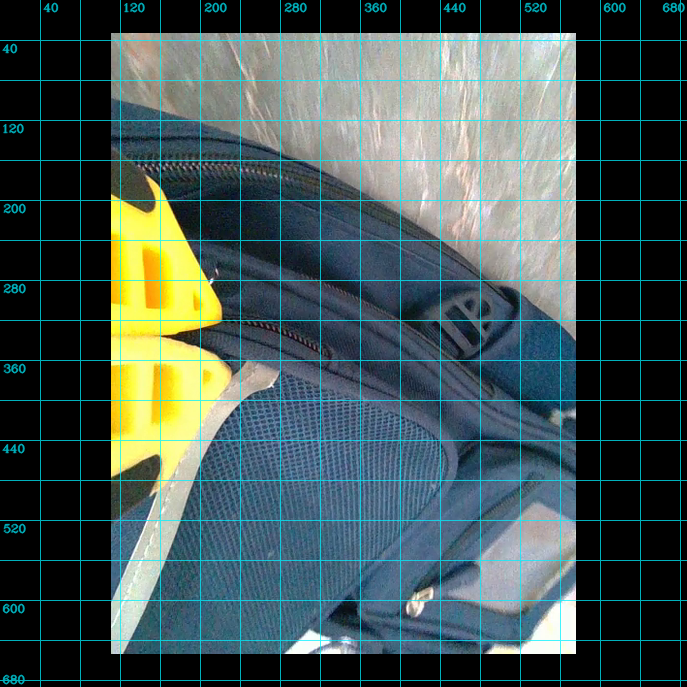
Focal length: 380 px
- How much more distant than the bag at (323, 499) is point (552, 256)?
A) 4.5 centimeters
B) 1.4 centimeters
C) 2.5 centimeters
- A
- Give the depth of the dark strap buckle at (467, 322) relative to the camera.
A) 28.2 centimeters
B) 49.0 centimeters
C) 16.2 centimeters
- C
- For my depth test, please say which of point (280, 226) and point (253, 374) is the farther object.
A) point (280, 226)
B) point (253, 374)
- A
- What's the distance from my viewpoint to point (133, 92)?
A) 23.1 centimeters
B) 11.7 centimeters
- B
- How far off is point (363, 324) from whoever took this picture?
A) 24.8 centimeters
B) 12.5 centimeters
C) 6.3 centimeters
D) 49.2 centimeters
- B
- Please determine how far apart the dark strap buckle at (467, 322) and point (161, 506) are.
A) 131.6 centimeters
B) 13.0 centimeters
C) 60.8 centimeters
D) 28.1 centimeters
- B
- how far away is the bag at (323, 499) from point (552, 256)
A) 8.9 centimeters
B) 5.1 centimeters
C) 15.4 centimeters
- C
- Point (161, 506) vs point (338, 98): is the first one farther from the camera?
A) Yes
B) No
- B
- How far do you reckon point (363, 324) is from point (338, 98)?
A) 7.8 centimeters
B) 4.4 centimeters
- A
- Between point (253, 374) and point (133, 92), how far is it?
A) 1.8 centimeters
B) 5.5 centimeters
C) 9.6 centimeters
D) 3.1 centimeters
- C
